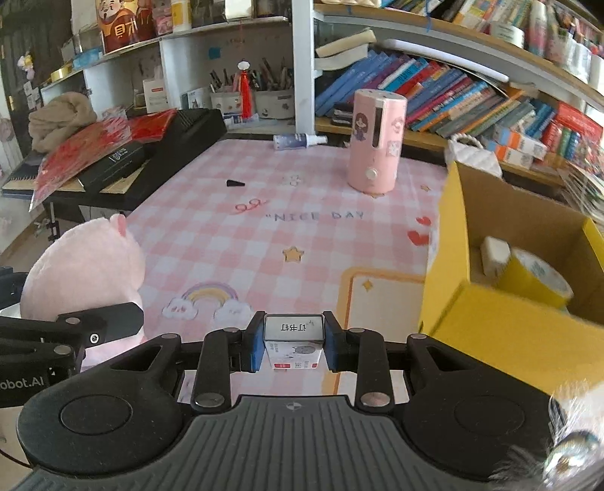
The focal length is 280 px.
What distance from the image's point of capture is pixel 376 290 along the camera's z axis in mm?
301

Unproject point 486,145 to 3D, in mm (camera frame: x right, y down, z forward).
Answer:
(467, -252, 523)

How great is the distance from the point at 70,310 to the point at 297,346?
11.3 cm

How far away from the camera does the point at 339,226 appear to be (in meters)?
0.387

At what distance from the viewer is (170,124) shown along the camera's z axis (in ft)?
2.006

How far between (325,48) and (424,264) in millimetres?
508

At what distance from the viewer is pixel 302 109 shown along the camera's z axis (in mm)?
572

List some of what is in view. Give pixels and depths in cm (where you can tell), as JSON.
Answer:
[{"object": "yellow tape roll", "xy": [536, 280]}, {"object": "small white box", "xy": [293, 340], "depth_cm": 11.8}, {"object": "small black cone", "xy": [235, 183], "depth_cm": 47.7}, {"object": "spray bottle", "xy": [298, 141], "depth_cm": 57.9}, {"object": "pink humidifier", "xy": [376, 144], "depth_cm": 38.8}, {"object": "white block", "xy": [495, 255], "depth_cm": 29.8}]

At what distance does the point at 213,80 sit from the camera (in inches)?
29.62

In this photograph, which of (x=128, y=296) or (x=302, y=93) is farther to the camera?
(x=302, y=93)

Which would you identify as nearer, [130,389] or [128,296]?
[130,389]

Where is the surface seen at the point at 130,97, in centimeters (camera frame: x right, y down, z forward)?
(-67.2, -64.2, 91.5)

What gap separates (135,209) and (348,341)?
0.507 m

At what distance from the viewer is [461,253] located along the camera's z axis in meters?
0.177

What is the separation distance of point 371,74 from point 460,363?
0.672 metres

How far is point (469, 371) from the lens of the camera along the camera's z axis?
0.060 metres

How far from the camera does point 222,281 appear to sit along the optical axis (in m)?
0.315

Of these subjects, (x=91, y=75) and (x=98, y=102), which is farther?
(x=98, y=102)
